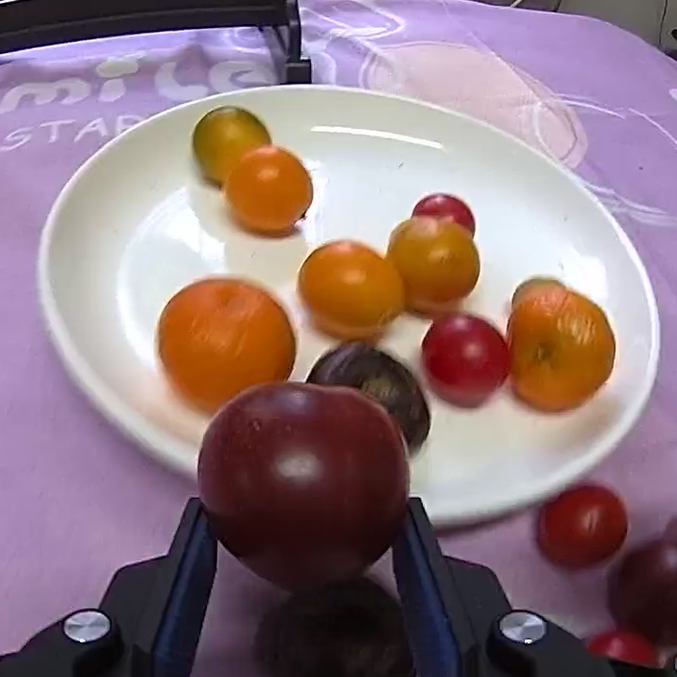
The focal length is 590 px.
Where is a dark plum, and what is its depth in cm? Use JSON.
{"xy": [304, 479], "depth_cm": 9.9}
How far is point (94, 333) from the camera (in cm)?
20.1
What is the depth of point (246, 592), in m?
0.17
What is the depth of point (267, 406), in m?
0.10
